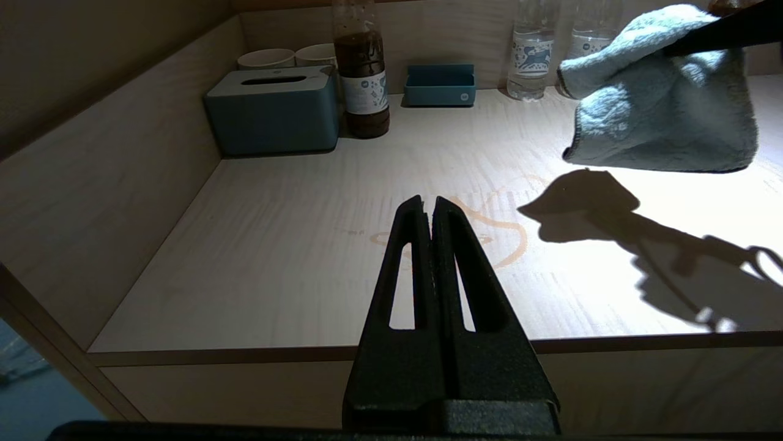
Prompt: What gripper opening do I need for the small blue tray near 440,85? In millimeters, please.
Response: Roughly 75 mm

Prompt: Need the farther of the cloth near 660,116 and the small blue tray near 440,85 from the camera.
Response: The small blue tray

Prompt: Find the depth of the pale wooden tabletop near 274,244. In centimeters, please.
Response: Roughly 41.5 cm

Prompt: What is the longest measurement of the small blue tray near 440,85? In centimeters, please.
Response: Roughly 12.0 cm

